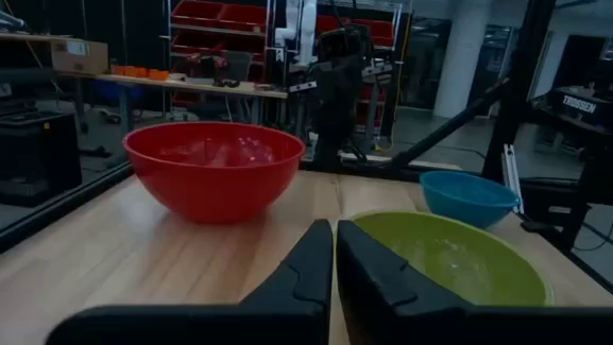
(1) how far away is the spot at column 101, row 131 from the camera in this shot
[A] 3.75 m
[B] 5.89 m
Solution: A
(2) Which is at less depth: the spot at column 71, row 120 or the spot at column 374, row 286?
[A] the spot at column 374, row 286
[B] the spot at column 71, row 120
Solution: A
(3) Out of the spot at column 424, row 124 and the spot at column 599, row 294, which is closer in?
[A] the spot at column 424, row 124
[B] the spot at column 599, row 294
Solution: B
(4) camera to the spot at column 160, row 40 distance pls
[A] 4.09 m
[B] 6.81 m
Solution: A
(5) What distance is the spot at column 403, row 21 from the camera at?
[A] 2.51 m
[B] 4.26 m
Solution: B
